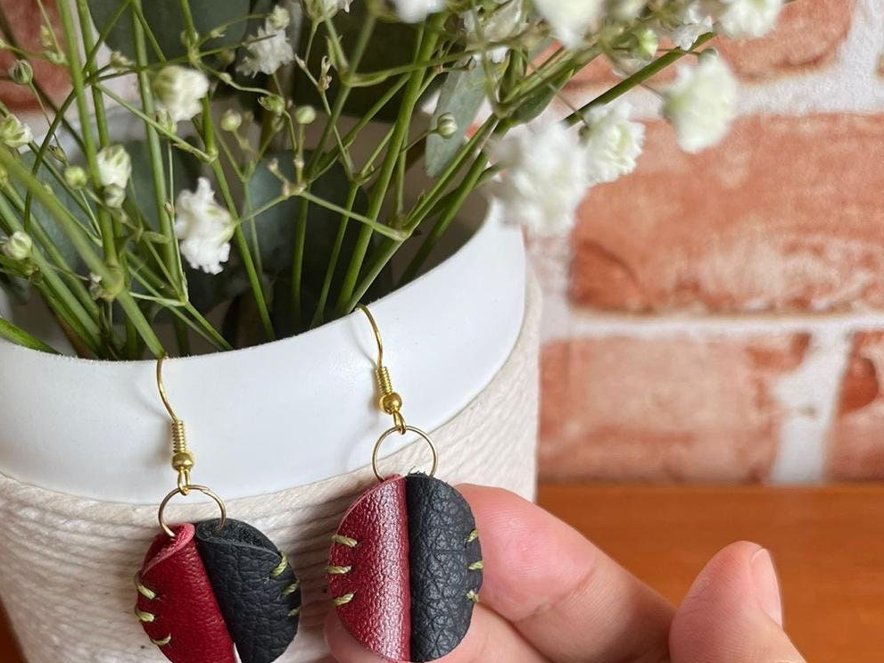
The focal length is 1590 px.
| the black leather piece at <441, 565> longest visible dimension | 1 in |
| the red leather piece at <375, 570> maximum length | 1 in |
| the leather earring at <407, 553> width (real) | 1 in |
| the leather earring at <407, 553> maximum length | 2 in |
